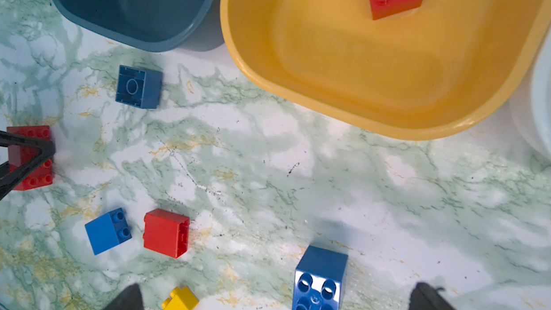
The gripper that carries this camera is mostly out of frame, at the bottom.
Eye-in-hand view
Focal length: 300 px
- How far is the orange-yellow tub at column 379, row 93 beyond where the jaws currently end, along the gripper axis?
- The orange-yellow tub at column 379, row 93 is 13.8 centimetres ahead.
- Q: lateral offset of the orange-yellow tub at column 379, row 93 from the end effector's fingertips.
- Roughly 7.7 centimetres right for the orange-yellow tub at column 379, row 93.
